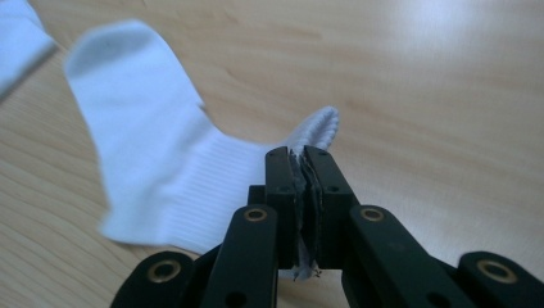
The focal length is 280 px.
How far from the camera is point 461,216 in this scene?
14.5 cm

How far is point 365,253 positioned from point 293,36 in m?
0.192

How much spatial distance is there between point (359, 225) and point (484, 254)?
26 mm

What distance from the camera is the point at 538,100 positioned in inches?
6.55

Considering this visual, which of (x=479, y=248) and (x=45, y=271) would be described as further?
(x=45, y=271)

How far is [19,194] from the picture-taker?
7.52 inches

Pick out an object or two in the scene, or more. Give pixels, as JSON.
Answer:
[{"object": "ribbed cuff", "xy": [314, 131]}]

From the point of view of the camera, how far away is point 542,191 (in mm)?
145

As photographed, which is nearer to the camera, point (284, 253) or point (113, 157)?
point (284, 253)

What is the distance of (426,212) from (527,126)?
8.2 centimetres

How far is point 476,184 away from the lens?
5.95 inches

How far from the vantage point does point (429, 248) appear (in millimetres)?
141

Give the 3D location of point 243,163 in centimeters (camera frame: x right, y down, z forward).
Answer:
(-1.7, 0.6, 17.6)

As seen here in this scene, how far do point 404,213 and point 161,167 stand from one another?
0.494ft

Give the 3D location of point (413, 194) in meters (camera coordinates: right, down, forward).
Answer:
(0.079, 0.022, 0.154)

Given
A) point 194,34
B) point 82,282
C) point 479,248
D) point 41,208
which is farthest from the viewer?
point 194,34

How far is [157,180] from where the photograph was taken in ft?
0.590

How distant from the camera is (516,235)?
13.8 centimetres
